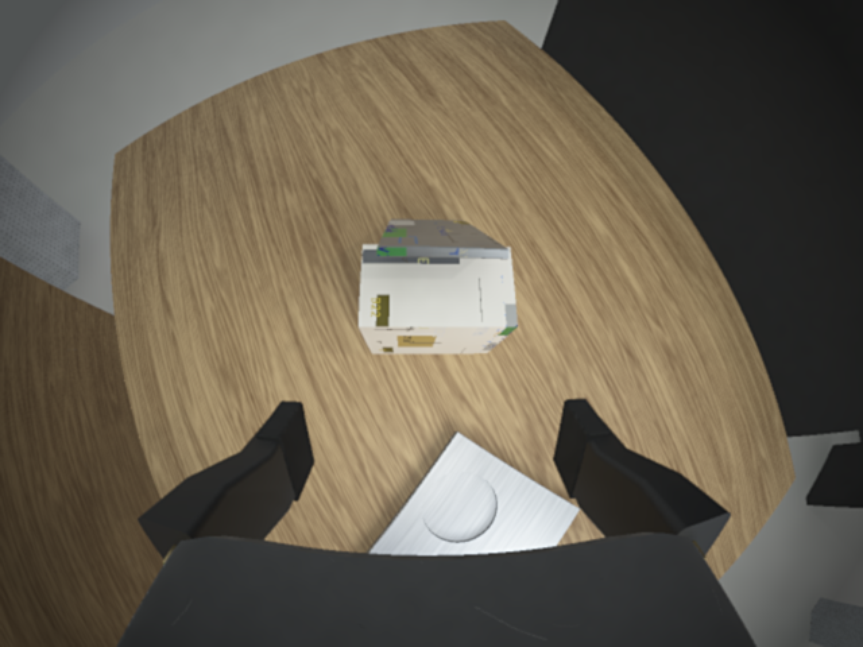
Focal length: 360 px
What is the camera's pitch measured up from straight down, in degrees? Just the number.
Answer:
16
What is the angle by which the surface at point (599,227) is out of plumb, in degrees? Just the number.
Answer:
90
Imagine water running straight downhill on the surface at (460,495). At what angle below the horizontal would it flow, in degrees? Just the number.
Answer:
0
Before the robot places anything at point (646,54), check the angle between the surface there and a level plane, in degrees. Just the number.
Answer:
90
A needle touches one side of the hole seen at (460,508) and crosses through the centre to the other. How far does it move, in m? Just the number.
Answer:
0.05
